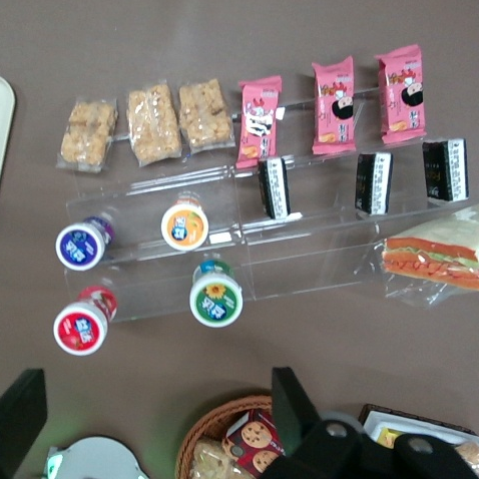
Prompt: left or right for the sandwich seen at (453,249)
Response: Right for the sandwich seen at (453,249).

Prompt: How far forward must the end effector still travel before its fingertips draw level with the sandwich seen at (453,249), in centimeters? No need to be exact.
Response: Looks like 23 cm.

